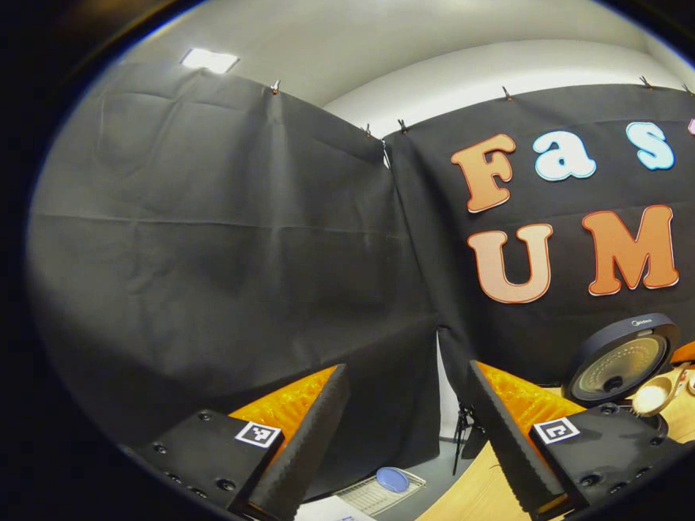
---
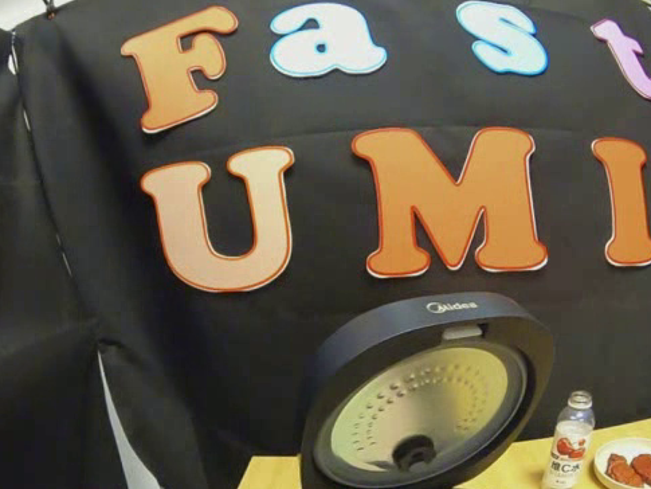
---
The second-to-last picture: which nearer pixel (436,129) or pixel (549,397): pixel (549,397)
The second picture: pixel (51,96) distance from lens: 0.88 m
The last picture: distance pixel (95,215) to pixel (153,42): 0.50 m
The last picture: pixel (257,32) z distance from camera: 0.84 m
